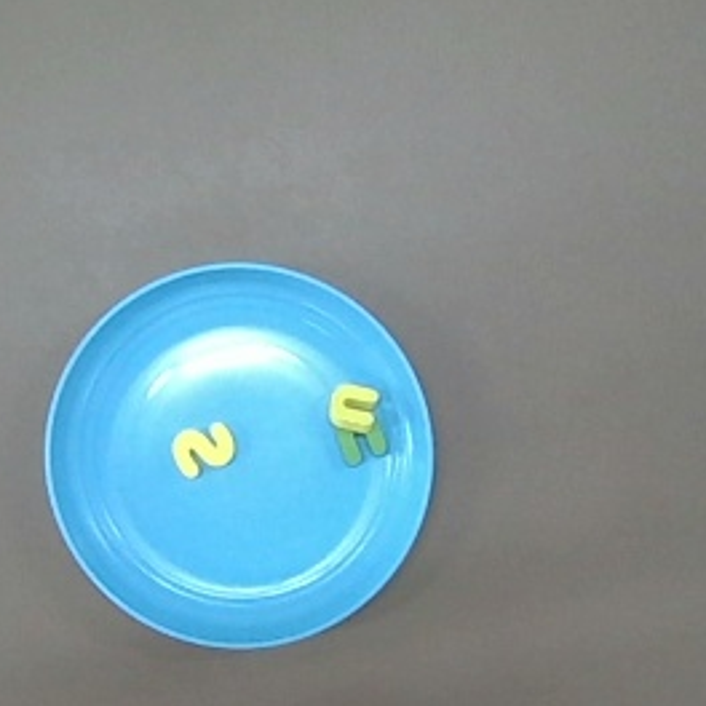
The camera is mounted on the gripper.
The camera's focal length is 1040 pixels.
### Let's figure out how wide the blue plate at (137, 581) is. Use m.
0.198 meters

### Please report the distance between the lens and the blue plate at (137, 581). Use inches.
21.5 inches

